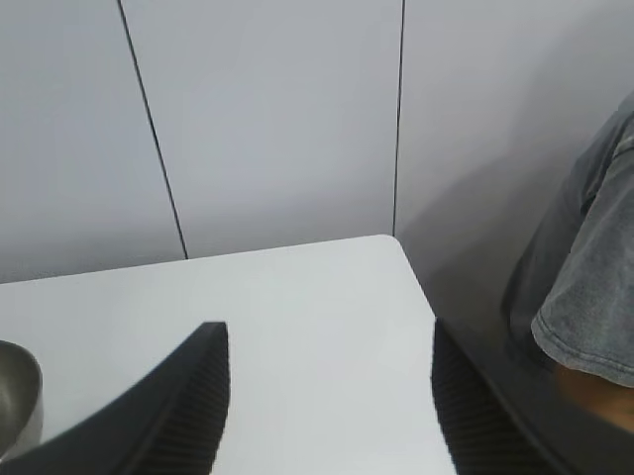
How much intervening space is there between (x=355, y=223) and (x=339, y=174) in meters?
0.100

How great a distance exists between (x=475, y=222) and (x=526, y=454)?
0.845m

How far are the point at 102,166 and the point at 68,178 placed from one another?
4.9cm

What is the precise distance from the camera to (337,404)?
544mm

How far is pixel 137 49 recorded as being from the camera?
0.613m

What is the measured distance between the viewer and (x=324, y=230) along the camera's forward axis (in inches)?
32.47

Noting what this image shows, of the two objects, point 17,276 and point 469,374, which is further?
point 17,276

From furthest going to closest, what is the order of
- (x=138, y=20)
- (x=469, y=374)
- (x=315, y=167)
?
1. (x=315, y=167)
2. (x=138, y=20)
3. (x=469, y=374)

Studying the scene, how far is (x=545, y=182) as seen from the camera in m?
0.854

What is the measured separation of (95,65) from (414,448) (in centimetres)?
56.1

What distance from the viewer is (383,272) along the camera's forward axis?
73.3 centimetres

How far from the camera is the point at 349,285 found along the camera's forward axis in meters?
0.709

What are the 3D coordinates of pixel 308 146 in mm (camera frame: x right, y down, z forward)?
(-17, -115, 729)

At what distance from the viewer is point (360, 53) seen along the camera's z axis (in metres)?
0.661

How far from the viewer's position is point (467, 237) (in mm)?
897

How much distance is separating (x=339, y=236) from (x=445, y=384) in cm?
72.5

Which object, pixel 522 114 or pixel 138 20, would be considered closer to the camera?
pixel 138 20

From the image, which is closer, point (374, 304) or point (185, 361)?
point (185, 361)

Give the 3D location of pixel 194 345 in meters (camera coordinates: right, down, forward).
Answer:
(-0.025, 0.024, 0.103)

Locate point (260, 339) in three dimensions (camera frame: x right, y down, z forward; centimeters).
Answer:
(-7.4, 13.9, 62.2)

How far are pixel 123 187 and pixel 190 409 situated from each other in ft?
2.233

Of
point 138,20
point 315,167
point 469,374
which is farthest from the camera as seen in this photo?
point 315,167

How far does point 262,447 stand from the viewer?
1.647 feet
